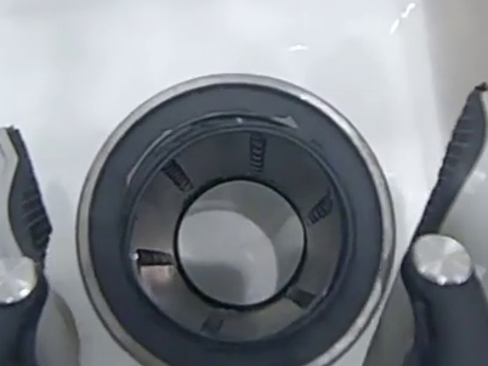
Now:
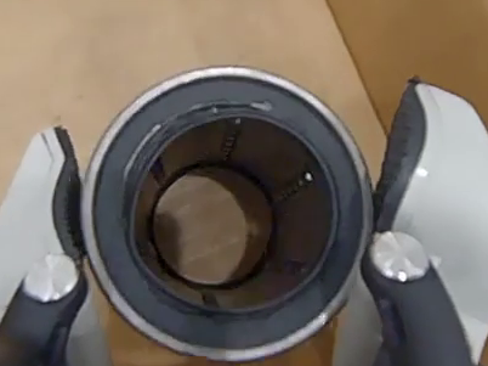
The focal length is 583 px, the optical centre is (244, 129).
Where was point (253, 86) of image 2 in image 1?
moved
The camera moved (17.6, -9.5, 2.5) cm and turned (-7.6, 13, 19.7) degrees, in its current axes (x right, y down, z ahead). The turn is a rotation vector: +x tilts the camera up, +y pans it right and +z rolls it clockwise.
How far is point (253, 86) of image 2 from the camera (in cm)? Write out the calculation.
In image 1: it moved, so can't triangulate
Estimated depth ≈ 10.8 cm
